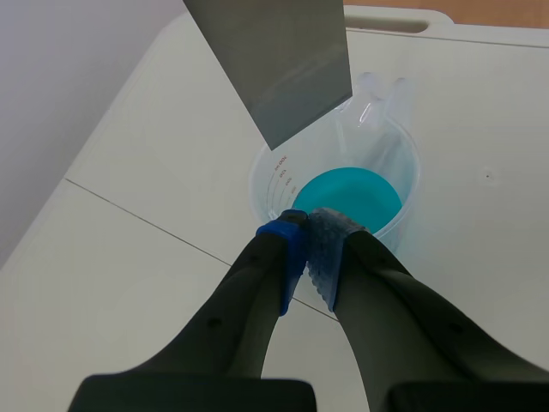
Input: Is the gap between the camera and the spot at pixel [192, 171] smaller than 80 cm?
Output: Yes.
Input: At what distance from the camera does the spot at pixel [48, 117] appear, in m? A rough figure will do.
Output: 0.47 m.
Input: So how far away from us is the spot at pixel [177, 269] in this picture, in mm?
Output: 313 mm.
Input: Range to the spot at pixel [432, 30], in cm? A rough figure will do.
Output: 31 cm.
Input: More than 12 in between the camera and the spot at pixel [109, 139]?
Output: Yes.
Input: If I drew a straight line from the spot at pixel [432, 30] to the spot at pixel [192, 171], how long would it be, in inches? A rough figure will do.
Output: 11 in.
